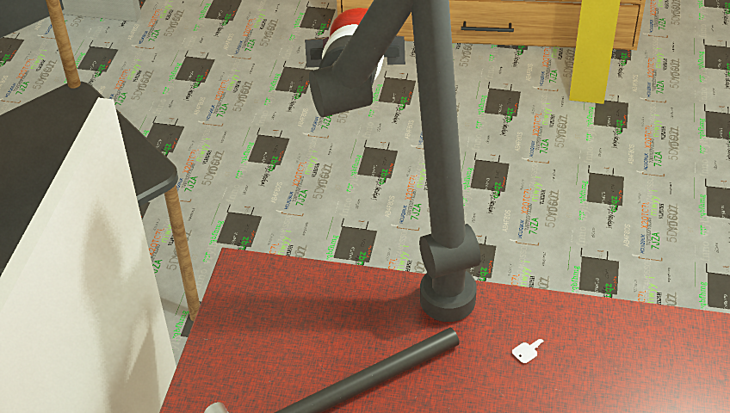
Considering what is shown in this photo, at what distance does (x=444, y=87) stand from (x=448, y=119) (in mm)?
42

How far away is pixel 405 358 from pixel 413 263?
4.500 ft

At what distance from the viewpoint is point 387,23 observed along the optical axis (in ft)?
4.168

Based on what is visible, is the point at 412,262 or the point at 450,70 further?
the point at 412,262

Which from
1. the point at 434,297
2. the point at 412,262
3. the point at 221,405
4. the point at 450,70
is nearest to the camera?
the point at 450,70

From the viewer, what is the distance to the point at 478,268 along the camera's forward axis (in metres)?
2.776

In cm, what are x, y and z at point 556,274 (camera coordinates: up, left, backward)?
(-16.2, -45.5, -275.7)

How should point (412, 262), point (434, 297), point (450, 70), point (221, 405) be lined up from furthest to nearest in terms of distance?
point (412, 262) > point (434, 297) > point (221, 405) > point (450, 70)

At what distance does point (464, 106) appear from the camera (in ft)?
10.473

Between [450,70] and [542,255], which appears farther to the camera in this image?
[542,255]

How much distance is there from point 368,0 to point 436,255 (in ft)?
6.541

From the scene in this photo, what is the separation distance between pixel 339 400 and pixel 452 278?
0.208 m

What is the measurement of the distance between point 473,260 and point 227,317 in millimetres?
330

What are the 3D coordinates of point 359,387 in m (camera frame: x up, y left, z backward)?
(-0.218, 0.007, -1.401)

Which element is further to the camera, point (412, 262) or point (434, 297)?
point (412, 262)

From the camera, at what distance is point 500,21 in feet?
10.848

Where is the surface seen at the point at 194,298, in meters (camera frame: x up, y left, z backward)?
(-0.210, 0.385, -2.632)

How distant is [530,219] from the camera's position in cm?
288.5

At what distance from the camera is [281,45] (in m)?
3.404

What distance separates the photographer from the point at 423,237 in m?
1.430

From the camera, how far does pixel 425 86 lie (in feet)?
4.279

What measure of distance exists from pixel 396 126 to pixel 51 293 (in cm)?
188.9

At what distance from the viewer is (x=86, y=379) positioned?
1.474 m
